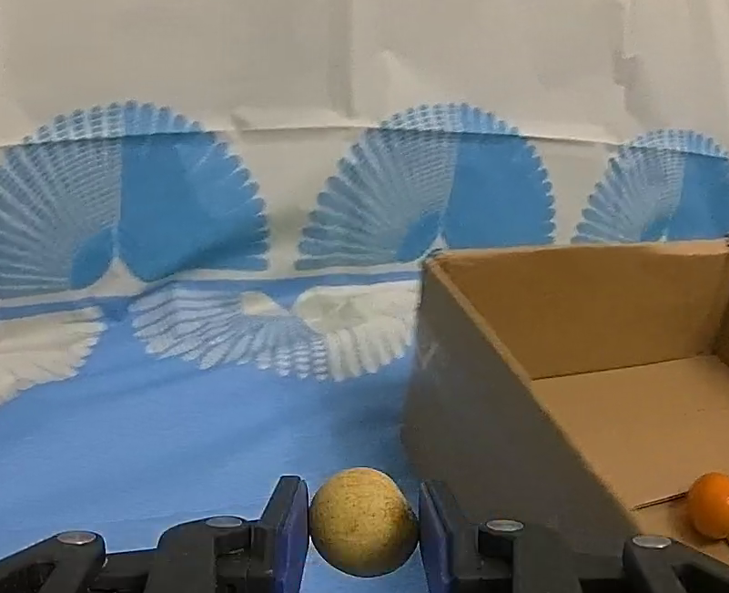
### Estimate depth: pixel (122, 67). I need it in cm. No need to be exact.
Maybe 51 cm.

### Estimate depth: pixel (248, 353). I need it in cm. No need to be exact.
Maybe 52 cm.

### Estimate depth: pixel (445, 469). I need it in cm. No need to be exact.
Maybe 38 cm.

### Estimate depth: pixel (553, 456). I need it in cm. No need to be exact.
Maybe 27 cm.

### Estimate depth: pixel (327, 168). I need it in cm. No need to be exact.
Maybe 59 cm.

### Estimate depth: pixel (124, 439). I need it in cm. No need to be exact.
Maybe 43 cm.

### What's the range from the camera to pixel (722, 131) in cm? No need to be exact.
Approximately 73 cm.

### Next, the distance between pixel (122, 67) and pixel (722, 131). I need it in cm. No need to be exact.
Approximately 67 cm.

